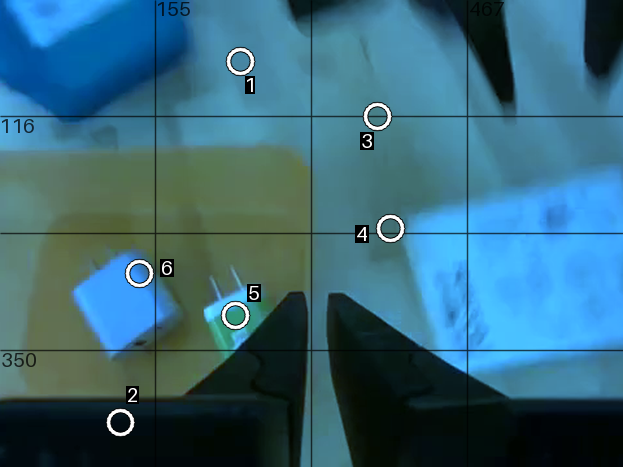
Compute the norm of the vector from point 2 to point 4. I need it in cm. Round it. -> 22 cm
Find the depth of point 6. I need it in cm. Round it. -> 22 cm
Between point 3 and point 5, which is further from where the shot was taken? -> point 3
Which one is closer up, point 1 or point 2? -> point 2
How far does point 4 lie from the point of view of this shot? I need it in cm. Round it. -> 24 cm
